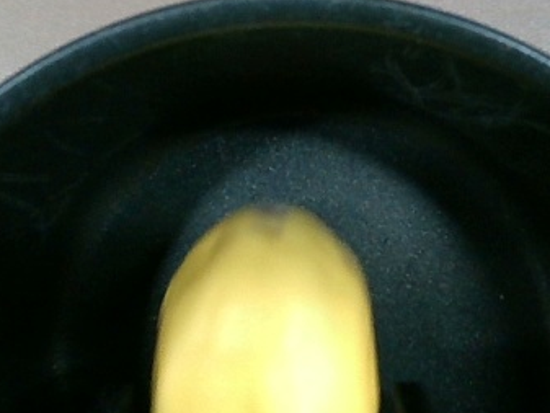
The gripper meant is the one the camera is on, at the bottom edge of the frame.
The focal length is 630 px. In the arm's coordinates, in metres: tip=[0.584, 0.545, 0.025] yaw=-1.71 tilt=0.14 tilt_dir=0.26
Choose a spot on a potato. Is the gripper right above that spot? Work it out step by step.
Potato: at (261, 356)
Going straight down, the gripper lands at: (264, 408)
Error right in the picture ≈ 0.004 m
Error up in the picture ≈ 0.024 m
Picture right, in the arm's axes = (cos(yaw), sin(yaw)) = (cos(-1.71), sin(-1.71)) = (-0.139, -0.990)
Picture up, in the arm's axes = (-sin(yaw), cos(yaw)) = (0.990, -0.139)
Move = error right · picture right + error up · picture up = 0.004 · (-0.139, -0.990) + 0.024 · (0.990, -0.139) = (0.023, -0.007) m
Target = tip + move = (0.584, 0.545) + (0.023, -0.007) = (0.607, 0.538) m
Distance to move = √(0.023² + (-0.007)²) = 0.024 m
Lined up (within 0.02 m)? 0.024 ≥ 0.02, so no
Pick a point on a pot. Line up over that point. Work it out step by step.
Pot: at (531, 195)
Going straight down, the gripper lands at: (264, 408)
Error right in the picture ≈ 0.071 m
Error up in the picture ≈ 0.054 m
Picture right, in the arm's axes = (cos(yaw), sin(yaw)) = (cos(-1.71), sin(-1.71)) = (-0.139, -0.990)
Picture up, in the arm's axes = (-sin(yaw), cos(yaw)) = (0.990, -0.139)
Move = error right · picture right + error up · picture up = 0.071 · (-0.139, -0.990) + 0.054 · (0.990, -0.139) = (0.044, -0.078) m
Target = tip + move = (0.584, 0.545) + (0.044, -0.078) = (0.628, 0.467) m
Distance to move = √(0.044² + (-0.078)²) = 0.090 m
Lined up before moving (within 0.02 m)? 0.090 ≥ 0.02, so no
